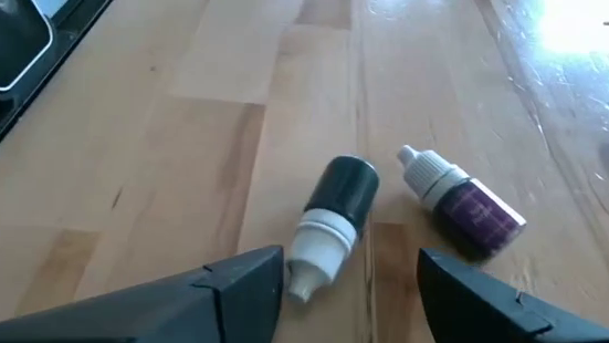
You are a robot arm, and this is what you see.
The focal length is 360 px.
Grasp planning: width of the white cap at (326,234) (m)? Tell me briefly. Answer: To grasp the white cap at (326,234), the gripper must open about 0.016 m.
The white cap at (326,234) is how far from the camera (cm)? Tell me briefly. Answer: The distance between the lens and the white cap at (326,234) is 10.6 cm.
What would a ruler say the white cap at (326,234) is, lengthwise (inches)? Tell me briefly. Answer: At full length, the white cap at (326,234) measures close to 1.1 in.
